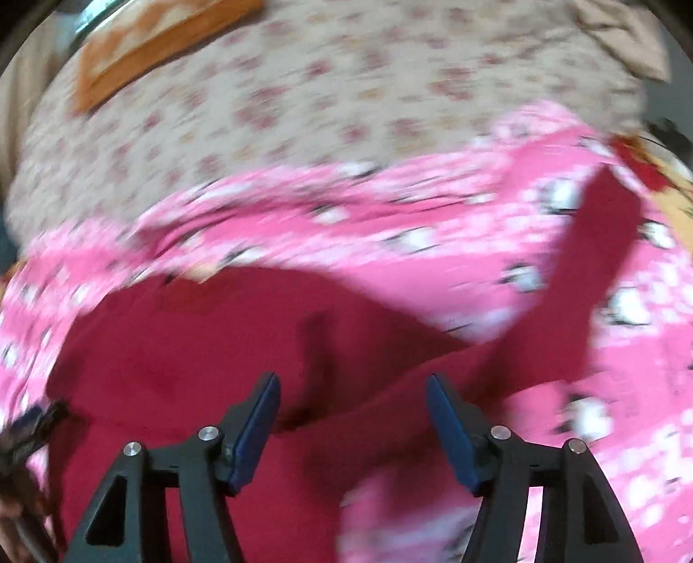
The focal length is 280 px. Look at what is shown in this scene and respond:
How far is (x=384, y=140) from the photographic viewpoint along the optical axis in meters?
0.310

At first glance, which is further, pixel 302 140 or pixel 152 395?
pixel 302 140

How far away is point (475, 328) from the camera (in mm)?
192

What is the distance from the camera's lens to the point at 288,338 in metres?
0.204

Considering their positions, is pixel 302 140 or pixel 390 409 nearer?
pixel 390 409

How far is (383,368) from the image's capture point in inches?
7.07

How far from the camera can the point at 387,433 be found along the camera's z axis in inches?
5.13

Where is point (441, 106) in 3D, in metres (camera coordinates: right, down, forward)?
(0.120, -0.228, 0.296)

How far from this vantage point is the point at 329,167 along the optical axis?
0.971ft

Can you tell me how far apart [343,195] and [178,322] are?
0.724ft

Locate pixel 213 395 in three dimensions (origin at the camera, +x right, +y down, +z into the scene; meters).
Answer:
(-0.099, 0.083, 0.179)

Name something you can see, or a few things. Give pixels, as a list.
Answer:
- orange cloth (165, 43)

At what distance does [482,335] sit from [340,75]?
337mm

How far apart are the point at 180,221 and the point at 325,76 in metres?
0.259

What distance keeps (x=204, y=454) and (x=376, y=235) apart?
0.270m

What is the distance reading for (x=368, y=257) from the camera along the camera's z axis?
0.907 ft

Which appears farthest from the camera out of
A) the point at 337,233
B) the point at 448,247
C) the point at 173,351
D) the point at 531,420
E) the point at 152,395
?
the point at 337,233

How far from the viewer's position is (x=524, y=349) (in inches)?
5.06
